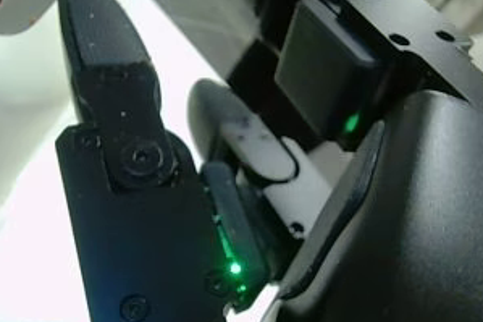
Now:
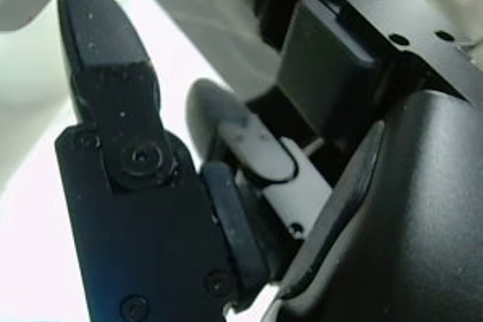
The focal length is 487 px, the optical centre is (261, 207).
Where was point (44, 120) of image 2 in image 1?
[46, 123]
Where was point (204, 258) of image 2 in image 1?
moved
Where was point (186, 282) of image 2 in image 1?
moved
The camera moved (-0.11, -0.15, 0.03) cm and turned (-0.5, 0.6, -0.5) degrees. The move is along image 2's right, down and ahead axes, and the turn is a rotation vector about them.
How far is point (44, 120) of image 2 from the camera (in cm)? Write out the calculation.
In image 1: (46, 123)
Lens distortion: small
Without the rotation = (46, 123) rotated by (0.5, -0.6, 0.5) degrees = (40, 116)
Parallax in x = 40 - 44 = -4 px, too small to triangulate
Estimated depth ≈ 13.9 cm
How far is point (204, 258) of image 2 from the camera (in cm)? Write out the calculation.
In image 1: it moved, so can't triangulate
Estimated depth ≈ 7.5 cm
